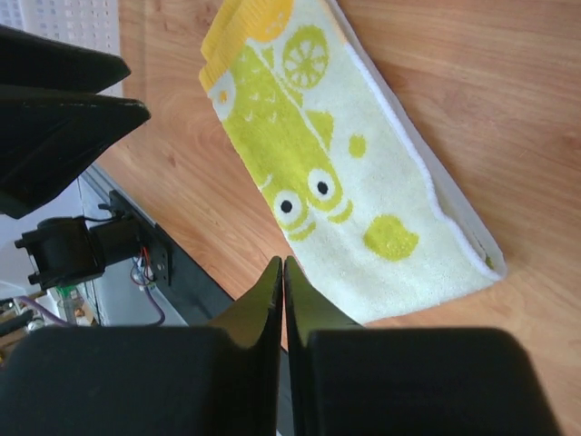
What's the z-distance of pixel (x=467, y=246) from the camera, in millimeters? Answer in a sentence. Pixel (x=467, y=246) sits 170 millimeters from the camera.
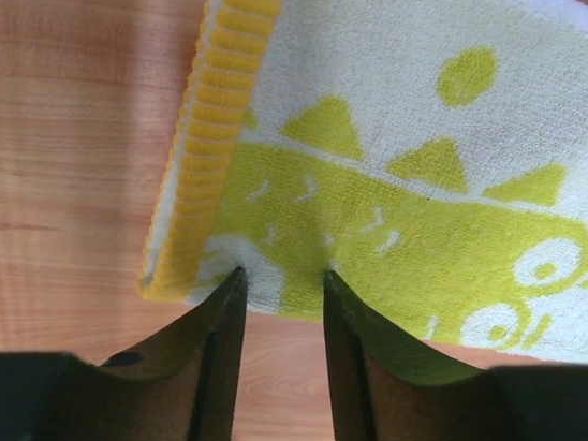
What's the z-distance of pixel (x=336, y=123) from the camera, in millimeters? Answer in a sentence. Pixel (x=336, y=123) sits 117 millimeters from the camera.
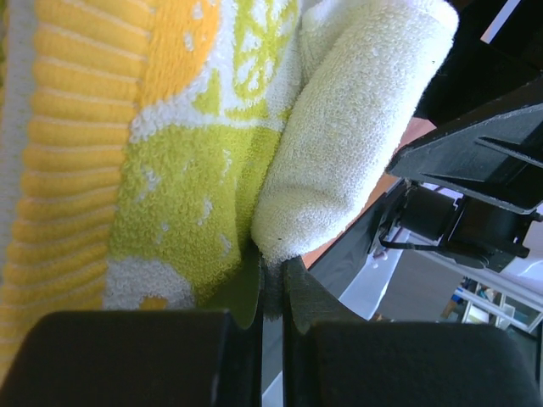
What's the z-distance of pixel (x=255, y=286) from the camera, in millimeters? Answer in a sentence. Pixel (x=255, y=286) sits 94 millimeters from the camera.
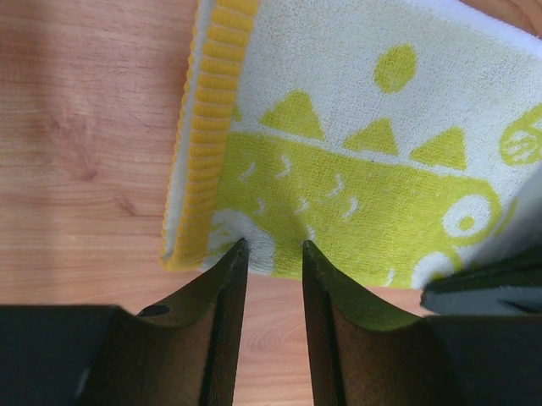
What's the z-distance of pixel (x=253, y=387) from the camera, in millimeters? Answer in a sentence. Pixel (x=253, y=387) sits 221 millimeters from the camera.
